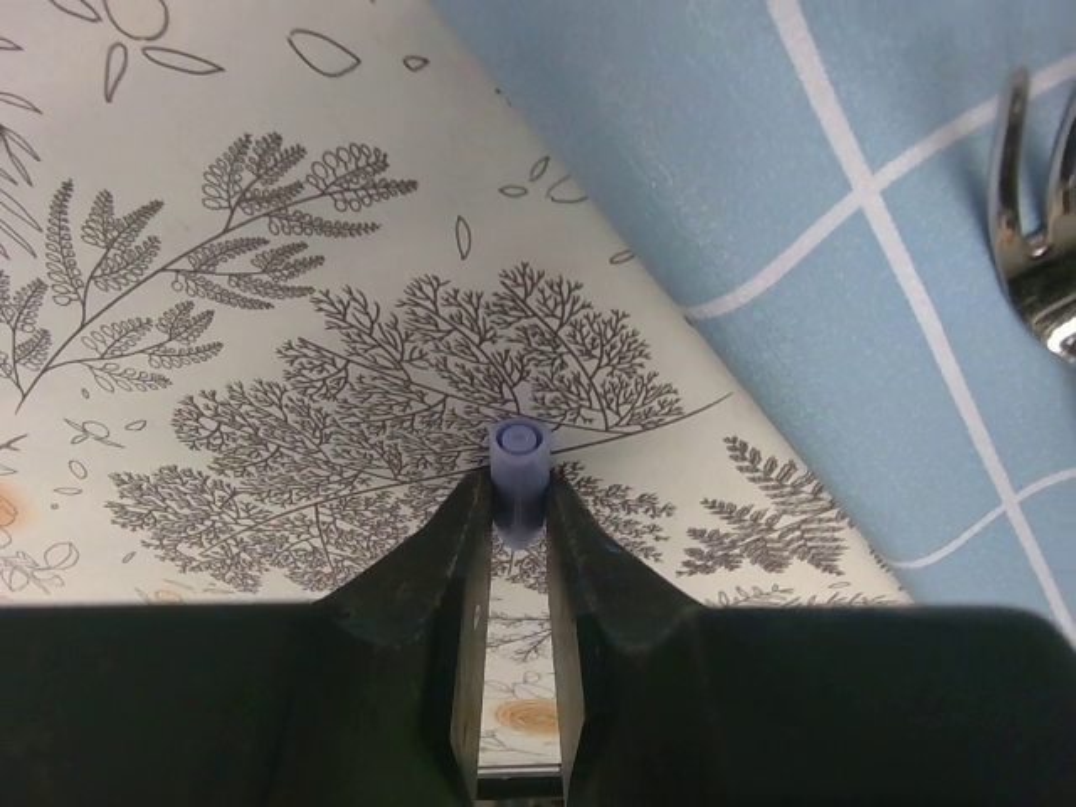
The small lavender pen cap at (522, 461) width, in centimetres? 1 centimetre.
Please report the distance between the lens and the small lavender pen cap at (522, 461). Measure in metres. 0.13 metres.
